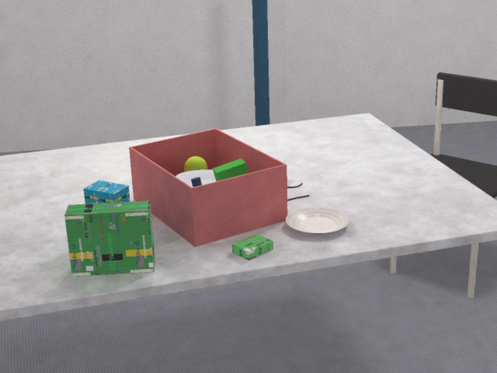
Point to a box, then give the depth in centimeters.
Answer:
(110, 238), 202.6 centimeters

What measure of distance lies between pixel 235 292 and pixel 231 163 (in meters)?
1.381

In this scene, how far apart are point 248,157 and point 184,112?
3109mm

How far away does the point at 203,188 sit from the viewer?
84.56 inches

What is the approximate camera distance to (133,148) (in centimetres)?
245.2

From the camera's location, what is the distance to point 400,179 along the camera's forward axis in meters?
2.594

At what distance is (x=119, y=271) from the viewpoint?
206.2cm

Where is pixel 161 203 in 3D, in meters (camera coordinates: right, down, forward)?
(-0.246, 0.050, 2.324)

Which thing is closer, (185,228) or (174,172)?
(185,228)

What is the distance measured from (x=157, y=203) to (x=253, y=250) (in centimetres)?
38.3

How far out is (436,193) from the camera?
8.159ft

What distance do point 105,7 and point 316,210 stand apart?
325.5cm

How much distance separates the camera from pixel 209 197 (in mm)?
2168

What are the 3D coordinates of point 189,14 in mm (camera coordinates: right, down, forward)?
(-376, -1104, 5251)

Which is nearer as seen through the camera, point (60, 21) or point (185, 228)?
point (185, 228)

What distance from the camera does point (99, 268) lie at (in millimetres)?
2055

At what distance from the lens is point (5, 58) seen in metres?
5.222
